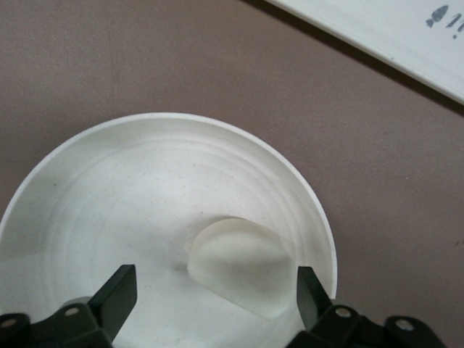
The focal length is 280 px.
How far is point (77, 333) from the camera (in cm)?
8.9
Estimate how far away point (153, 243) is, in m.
0.178
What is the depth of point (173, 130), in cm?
16.2
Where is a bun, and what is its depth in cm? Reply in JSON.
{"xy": [239, 267], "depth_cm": 16.7}
